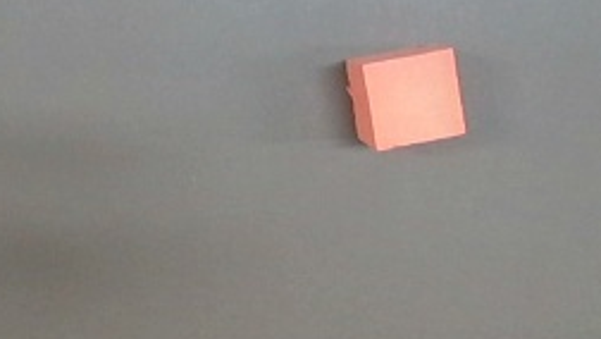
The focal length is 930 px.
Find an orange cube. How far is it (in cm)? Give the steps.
Position in the image: (409, 96)
Edge pixels: (398, 52), (413, 144)
Span in pixels = √((413 - 398)² + (144 - 52)²) = 93 px
Actual span ≈ 6.2 cm
Depth = focal length × actual span / span in pixels = 930 × 6.2 / 93 = 62.0 cm
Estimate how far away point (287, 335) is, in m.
0.682
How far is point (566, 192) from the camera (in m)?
0.679
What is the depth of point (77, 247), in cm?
67.3
